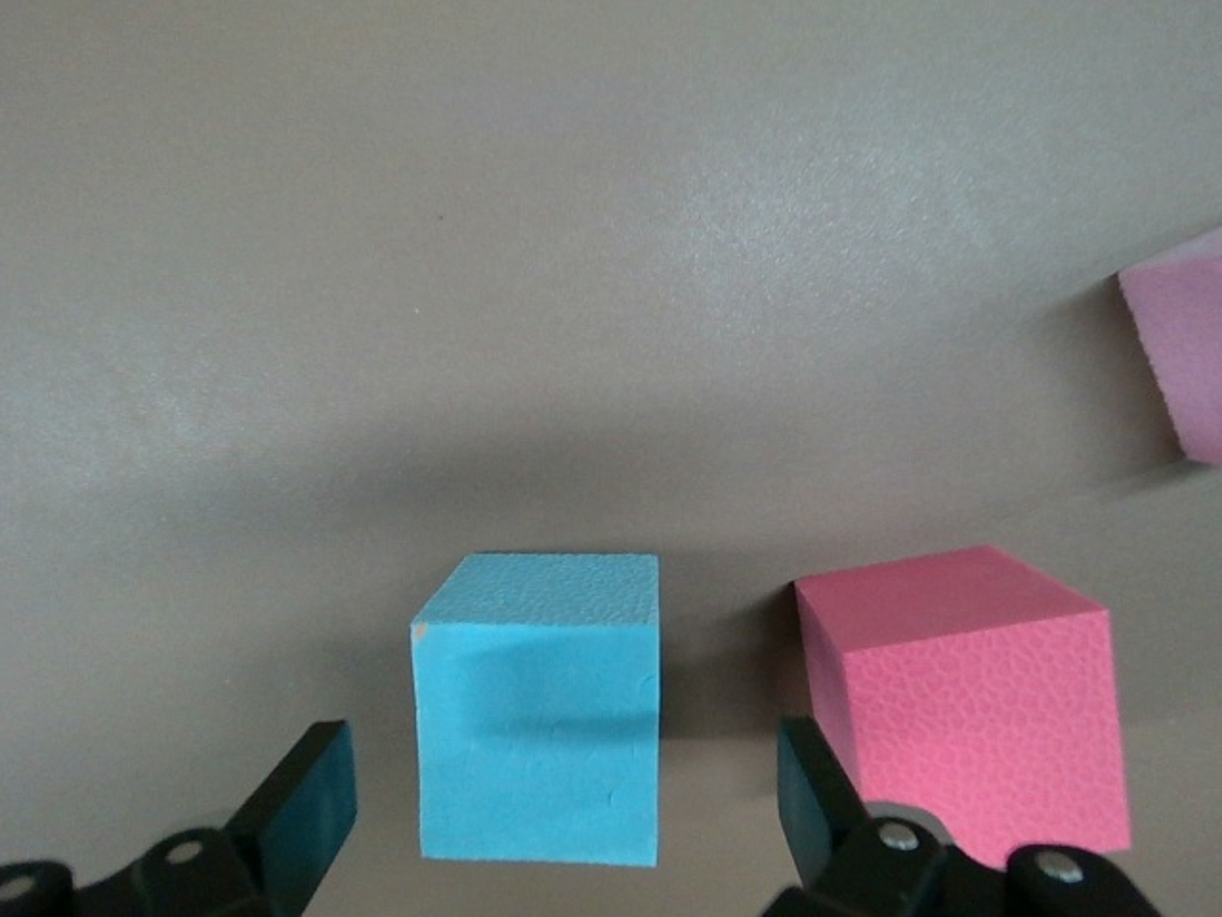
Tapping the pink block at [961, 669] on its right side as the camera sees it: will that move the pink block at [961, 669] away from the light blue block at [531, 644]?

no

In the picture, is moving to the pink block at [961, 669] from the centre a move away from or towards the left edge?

away from

